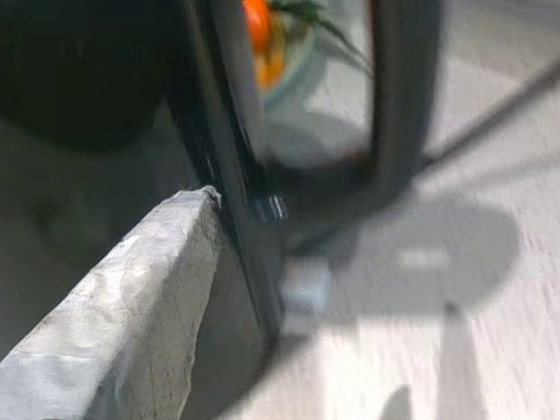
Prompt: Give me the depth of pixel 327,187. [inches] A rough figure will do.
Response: 8

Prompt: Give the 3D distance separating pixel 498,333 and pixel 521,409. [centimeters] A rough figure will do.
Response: 4

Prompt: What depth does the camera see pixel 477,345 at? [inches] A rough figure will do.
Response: 12

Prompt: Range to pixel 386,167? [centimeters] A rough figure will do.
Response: 19

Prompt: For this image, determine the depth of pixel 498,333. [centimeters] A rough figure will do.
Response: 32

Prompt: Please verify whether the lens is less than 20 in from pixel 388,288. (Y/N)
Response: Y

